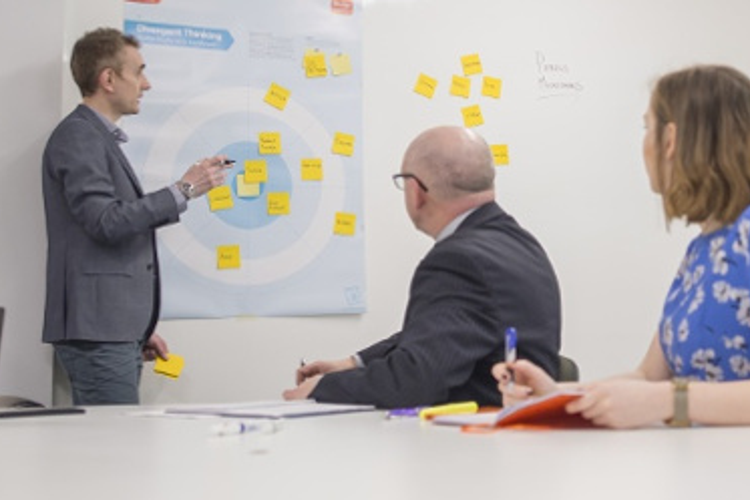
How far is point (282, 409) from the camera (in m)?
1.899
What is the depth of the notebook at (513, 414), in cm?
143.4
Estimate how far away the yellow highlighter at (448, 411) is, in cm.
171.7
